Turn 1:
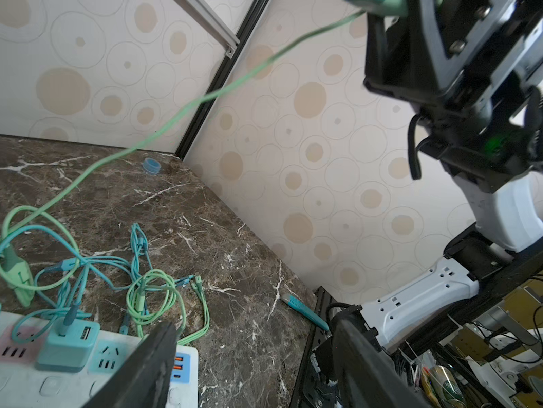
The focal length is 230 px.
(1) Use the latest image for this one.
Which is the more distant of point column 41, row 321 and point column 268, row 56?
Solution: point column 268, row 56
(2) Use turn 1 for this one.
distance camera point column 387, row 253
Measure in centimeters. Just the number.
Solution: 73.6
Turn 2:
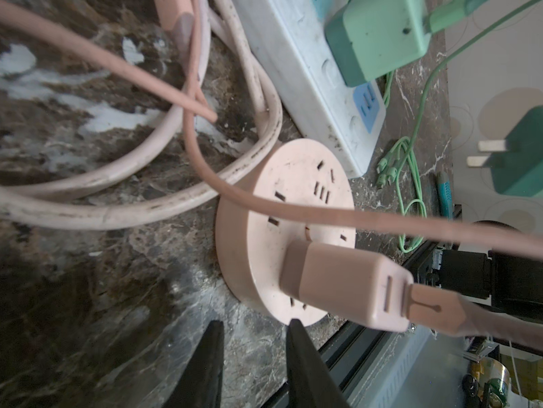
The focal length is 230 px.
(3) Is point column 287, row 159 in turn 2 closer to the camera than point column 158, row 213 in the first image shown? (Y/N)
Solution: Y
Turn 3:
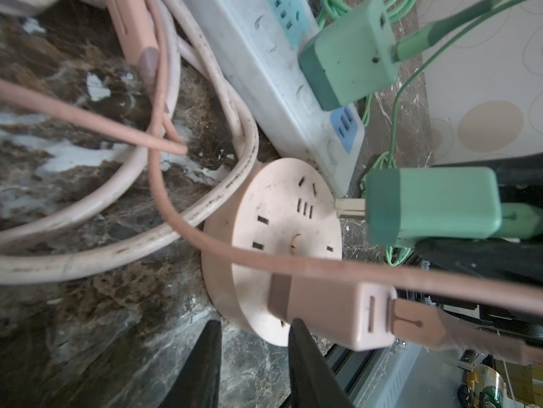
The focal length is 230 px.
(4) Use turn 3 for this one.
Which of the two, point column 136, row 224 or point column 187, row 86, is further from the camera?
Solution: point column 187, row 86
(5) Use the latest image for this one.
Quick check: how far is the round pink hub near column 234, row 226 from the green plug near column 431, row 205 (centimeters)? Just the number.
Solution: 8.2
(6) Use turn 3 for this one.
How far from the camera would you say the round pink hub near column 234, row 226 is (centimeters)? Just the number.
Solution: 10.3
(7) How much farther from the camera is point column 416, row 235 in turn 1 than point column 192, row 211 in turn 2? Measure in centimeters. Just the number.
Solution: 59.3
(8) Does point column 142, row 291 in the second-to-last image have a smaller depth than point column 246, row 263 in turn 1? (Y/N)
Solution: Y
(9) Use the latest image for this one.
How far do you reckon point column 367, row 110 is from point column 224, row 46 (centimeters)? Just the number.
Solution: 21.7
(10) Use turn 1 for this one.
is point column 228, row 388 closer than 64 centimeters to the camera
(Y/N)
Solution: Y
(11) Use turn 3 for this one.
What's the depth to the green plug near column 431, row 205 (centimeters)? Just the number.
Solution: 9.8
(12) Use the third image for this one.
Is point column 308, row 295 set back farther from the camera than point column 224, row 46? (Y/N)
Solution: N
